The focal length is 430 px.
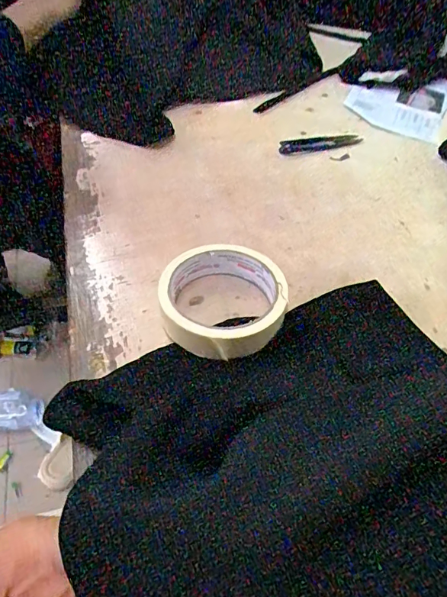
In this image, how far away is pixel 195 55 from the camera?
1.760 ft

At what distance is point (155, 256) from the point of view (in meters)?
0.38

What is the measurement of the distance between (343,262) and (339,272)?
1.3 cm

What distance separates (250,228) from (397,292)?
0.14 m

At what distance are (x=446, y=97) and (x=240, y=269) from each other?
451mm

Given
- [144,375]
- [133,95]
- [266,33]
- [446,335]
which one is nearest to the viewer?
[144,375]

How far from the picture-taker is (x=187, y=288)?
351 millimetres

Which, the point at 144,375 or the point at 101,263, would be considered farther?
the point at 101,263

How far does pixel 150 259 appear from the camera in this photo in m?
0.37

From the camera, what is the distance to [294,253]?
15.15 inches

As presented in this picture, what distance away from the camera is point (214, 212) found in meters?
0.42

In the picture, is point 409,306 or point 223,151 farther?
point 223,151

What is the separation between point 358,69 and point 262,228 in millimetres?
340

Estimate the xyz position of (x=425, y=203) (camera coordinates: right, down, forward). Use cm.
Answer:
(20.6, -9.7, 44.0)

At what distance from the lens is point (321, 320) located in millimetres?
327

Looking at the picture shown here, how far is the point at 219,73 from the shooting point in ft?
2.01

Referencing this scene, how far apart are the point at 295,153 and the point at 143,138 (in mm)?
205

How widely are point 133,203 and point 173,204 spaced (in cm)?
3.8

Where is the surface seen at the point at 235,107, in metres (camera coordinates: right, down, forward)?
(0.015, -0.235, 0.531)

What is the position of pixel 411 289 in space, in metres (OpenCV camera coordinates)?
(0.158, -0.007, 0.363)

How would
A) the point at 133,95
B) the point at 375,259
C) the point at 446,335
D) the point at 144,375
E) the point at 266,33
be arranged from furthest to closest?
the point at 266,33
the point at 133,95
the point at 375,259
the point at 446,335
the point at 144,375

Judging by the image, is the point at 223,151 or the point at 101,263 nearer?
the point at 101,263

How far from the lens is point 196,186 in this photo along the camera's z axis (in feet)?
1.44
